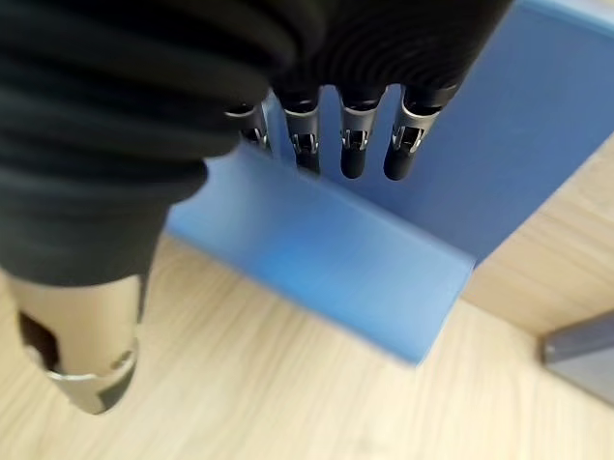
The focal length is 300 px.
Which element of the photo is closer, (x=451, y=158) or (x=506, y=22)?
(x=506, y=22)

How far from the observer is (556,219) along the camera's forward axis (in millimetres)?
259

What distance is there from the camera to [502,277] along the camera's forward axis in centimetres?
31.9

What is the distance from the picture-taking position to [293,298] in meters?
0.123

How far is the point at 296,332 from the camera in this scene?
0.281 metres

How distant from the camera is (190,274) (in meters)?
0.291

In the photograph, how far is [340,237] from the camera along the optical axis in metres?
0.136

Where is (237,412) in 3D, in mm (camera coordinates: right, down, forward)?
(-57, 148, 238)

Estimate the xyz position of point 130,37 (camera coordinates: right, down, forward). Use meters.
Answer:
(-0.020, -0.022, 0.034)

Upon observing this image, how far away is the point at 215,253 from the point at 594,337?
1.174 feet

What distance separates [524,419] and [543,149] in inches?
10.41

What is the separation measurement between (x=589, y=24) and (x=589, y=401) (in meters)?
0.366

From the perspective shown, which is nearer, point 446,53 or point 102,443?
point 446,53

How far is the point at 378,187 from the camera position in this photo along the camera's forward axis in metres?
0.243

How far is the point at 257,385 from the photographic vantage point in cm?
25.2

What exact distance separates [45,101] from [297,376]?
0.270 m

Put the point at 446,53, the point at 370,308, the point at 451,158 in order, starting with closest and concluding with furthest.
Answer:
the point at 446,53
the point at 370,308
the point at 451,158

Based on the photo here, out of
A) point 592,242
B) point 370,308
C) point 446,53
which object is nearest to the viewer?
point 446,53

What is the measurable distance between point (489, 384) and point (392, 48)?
0.342 meters

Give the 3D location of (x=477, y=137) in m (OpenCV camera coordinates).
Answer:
(0.100, -0.054, 0.187)

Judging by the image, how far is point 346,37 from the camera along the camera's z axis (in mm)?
63

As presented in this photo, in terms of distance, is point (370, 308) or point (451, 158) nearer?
point (370, 308)

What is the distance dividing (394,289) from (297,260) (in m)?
0.043
